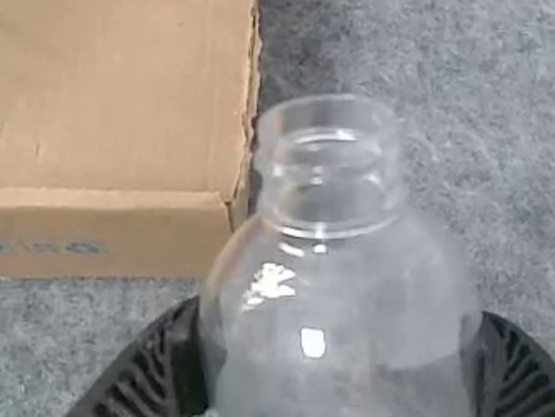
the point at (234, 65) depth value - 26 cm
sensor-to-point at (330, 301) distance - 12 cm
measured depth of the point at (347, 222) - 12 cm
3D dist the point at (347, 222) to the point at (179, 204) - 6 cm
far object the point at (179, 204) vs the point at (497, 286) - the point at (497, 286)
